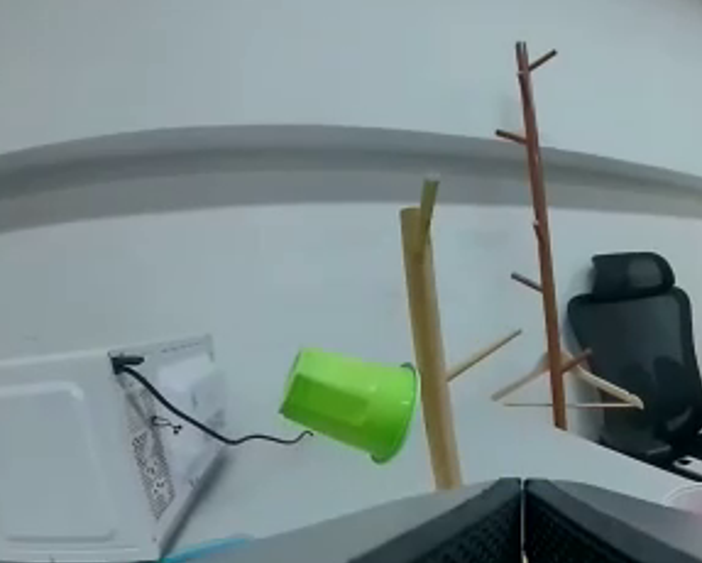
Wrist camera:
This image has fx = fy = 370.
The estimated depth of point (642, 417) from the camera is thirty-six inches.
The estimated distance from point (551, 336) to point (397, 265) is nineteen inches.
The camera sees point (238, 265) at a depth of forty-one inches.
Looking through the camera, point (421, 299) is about ten inches away.
